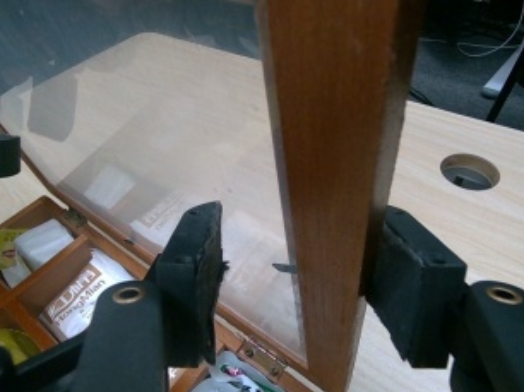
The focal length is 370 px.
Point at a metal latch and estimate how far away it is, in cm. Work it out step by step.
Position in the image: (254, 353)
Endpoints: (241, 346), (281, 372)
Size in the image = sqrt((281 - 241)^2 + (372 - 346)^2) = 48 px
Physical size ≈ 2.4 cm
Depth = focal length * physical size / size in the image = 370 * 2.4 / 48 = 18.5 cm
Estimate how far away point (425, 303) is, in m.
0.07
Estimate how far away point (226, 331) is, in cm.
20.0
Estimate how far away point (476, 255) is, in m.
0.28
